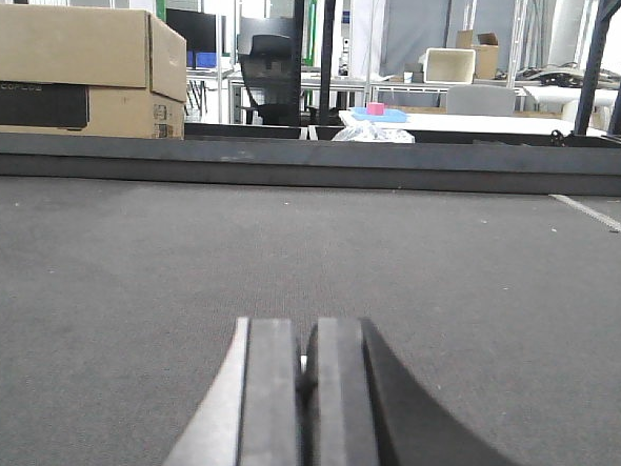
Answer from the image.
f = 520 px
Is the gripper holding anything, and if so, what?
The gripper doesn't appear to be holding anything.

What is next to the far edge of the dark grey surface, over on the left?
A big brown cardboard box is next to the far edge on the left.

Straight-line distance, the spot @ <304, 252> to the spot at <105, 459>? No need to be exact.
Looks like 361 mm.

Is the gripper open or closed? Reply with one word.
Closed

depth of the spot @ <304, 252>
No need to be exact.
The camera is 637 mm from the spot @ <304, 252>.

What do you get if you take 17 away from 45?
Taking 17 away from 45 leaves 28.

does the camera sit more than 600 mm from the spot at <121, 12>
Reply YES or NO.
YES

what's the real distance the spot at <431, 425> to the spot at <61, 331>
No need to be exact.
I'd say 433 mm.

